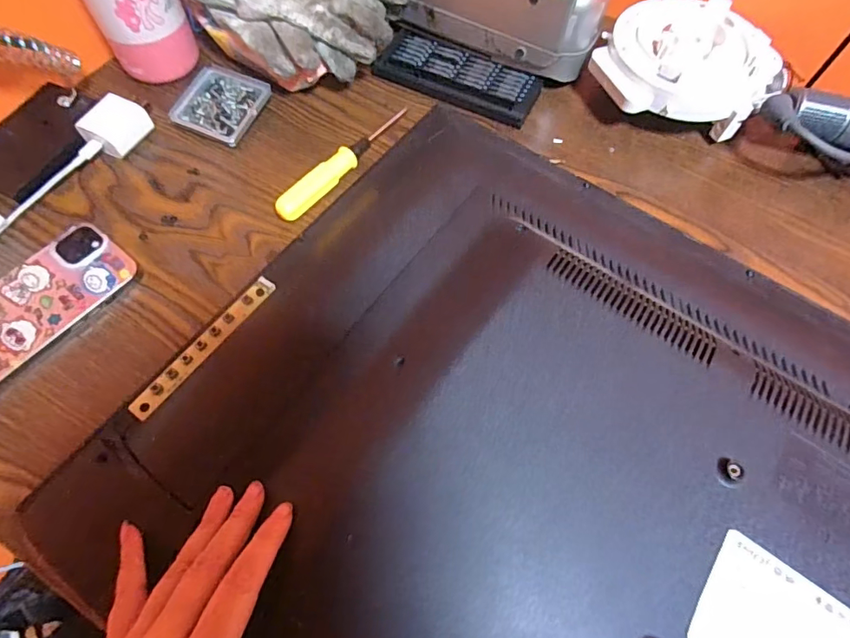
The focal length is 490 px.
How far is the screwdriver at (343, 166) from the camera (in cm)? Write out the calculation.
Edges: (279, 217), (406, 108)
Physical size across the line of sight: about 14.3 cm
Apparent size = sqrt((406 - 279)^2 + (217 - 108)^2) = 167 px
Distance from the camera = focal length * physical size / apparent size = 490 * 14.3 / 167 = 42.0 cm
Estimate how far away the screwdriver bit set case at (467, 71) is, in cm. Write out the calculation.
Edges: (385, 48), (534, 103)
Physical size across the line of sight: about 15.3 cm
Apparent size = sqrt((534 - 385)^2 + (103 - 48)^2) = 159 px
Distance from the camera = focal length * physical size / apparent size = 490 * 15.3 / 159 = 47.2 cm
